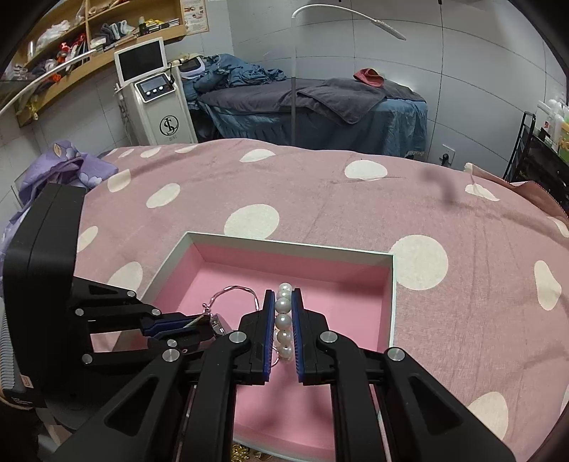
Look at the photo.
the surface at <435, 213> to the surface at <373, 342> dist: 178 millimeters
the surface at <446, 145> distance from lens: 879 millimeters
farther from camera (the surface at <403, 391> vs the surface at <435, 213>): The surface at <435, 213>
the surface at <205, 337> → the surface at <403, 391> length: 134 millimeters
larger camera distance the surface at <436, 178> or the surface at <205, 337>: The surface at <436, 178>
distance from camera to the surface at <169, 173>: 399 millimeters
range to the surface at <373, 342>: 148 millimeters
